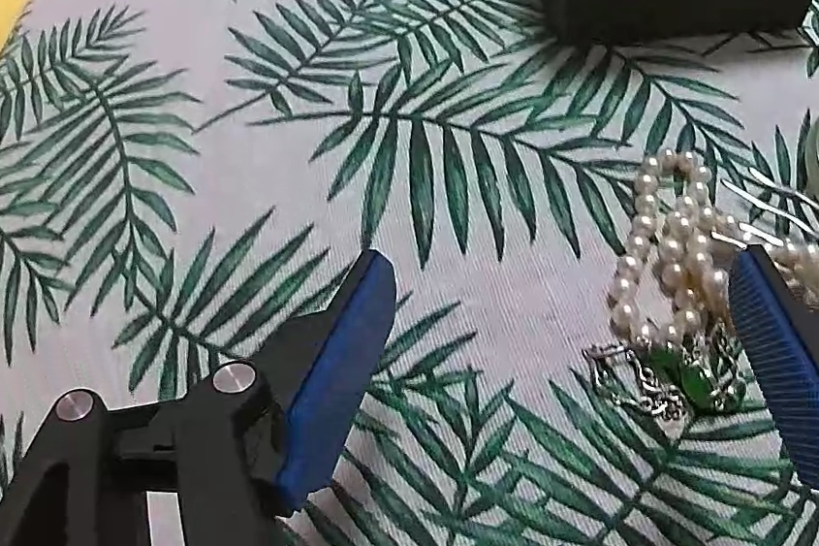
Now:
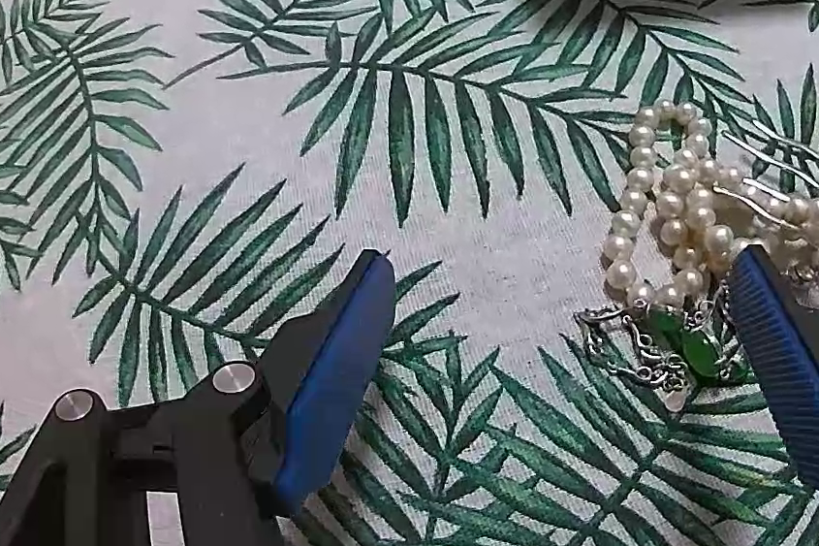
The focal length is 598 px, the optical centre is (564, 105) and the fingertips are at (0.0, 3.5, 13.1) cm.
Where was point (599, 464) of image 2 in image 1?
[603, 485]
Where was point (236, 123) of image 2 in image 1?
[264, 169]
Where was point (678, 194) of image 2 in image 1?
[679, 239]
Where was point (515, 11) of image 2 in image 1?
[527, 61]
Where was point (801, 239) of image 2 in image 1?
[792, 279]
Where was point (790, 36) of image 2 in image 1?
[789, 82]
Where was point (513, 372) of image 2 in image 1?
[526, 403]
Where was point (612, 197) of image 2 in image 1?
[617, 242]
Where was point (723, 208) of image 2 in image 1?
[720, 253]
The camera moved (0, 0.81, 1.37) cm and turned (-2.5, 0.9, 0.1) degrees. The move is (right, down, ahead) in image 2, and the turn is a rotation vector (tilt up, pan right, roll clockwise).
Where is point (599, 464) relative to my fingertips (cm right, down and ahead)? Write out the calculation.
Same point in image 1: (603, 485)
Lens distortion: too large to triangulate
Estimated depth ≈ 12.0 cm
Right of the camera ≈ 0.8 cm
Down from the camera ≈ 8.3 cm
From the fingertips = (right, down, depth) - fingertips = (0.8, 8.3, 12.0) - (0.0, 3.5, 13.1) = (0.8, 4.8, -1.1) cm
Between the fingers? no
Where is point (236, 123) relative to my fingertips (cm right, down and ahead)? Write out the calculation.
Same point in image 1: (264, 169)
Lens distortion: too large to triangulate
Estimated depth ≈ 17.1 cm
Right of the camera ≈ -10.5 cm
Down from the camera ≈ 0.6 cm
From the fingertips = (right, down, depth) - fingertips = (-10.5, 0.6, 17.1) - (0.0, 3.5, 13.1) = (-10.5, -2.9, 4.0) cm
Between the fingers? no
